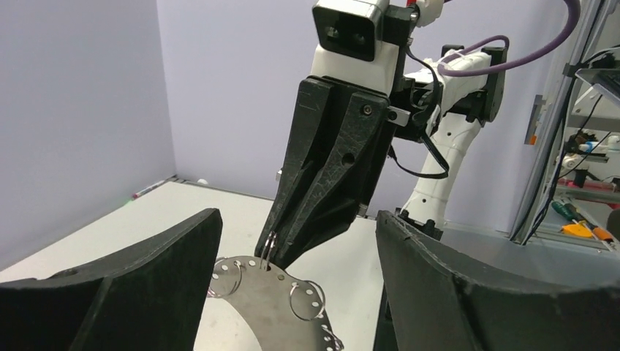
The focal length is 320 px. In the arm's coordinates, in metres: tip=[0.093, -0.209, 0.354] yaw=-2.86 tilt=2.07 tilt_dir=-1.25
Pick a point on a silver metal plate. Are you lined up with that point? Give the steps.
Silver metal plate: pixel (276, 300)
Spot straight below the gripper: (291, 312)
Gap right in the picture: about -0.010 m
Gap up in the picture: about 0.006 m
Picture right, in the arm's axes = (cos(yaw), sin(yaw)) = (cos(-2.86), sin(-2.86)) = (-0.961, -0.278)
Picture up, in the arm's axes = (-sin(yaw), cos(yaw)) = (0.278, -0.961)
Move = gap right * picture right + gap up * picture up = -0.010 * (-0.961, -0.278) + 0.006 * (0.278, -0.961) = (0.011, -0.003) m
New position = tip + move = (0.093, -0.209) + (0.011, -0.003) = (0.104, -0.212) m
Length of the move = sqrt(0.011^2 + (-0.003)^2) = 0.011 m
Lined up (within 0.02 m)? 0.011 < 0.02, so yes
